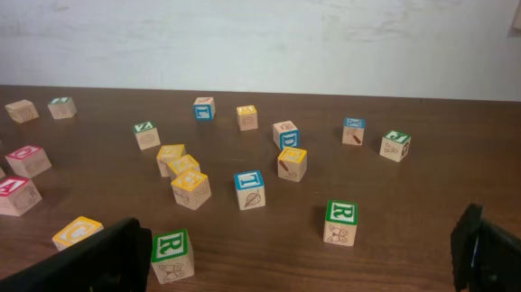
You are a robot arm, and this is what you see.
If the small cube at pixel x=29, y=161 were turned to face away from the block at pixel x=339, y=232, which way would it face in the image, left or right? left
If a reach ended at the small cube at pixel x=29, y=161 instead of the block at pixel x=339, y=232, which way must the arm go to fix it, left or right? right
